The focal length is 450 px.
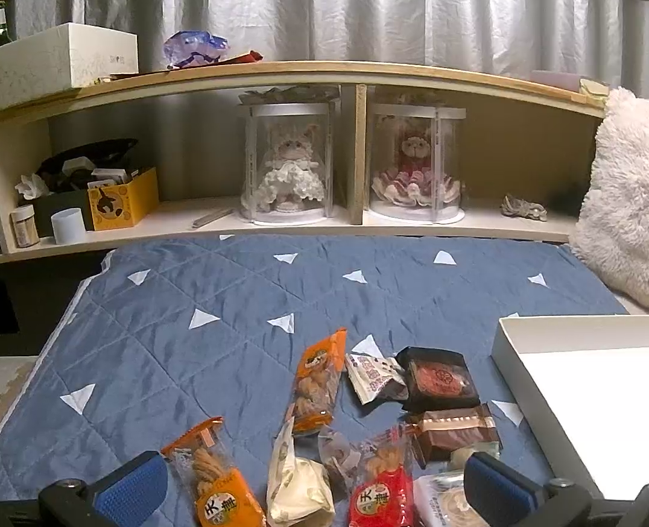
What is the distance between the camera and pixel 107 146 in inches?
33.79

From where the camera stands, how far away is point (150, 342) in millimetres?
482

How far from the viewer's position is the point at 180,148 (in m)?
0.990

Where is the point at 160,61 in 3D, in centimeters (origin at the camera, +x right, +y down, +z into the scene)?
(-36.1, -47.5, 91.0)

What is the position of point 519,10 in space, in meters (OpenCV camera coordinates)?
(0.466, -0.646, 0.910)

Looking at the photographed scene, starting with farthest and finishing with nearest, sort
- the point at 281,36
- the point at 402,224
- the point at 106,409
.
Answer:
the point at 281,36 → the point at 402,224 → the point at 106,409

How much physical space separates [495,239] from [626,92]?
410mm

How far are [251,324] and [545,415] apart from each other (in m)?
0.339

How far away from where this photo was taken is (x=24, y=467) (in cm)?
30.3

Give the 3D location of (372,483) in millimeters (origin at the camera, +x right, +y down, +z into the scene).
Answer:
(37, 165, 309)

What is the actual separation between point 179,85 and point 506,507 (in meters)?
0.735

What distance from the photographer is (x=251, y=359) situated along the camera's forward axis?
18.56 inches

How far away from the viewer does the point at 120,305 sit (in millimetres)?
551

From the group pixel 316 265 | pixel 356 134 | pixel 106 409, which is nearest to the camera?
pixel 106 409

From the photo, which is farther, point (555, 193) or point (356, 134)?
point (555, 193)

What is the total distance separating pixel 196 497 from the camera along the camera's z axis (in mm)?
297

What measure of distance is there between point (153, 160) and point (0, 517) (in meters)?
1.033

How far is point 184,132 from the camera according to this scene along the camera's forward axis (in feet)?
3.209

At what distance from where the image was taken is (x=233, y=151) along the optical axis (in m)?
0.996

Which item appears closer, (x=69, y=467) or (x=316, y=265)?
(x=69, y=467)

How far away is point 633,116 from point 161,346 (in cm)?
83.8

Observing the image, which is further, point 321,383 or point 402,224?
point 402,224

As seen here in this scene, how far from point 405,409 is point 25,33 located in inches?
45.96
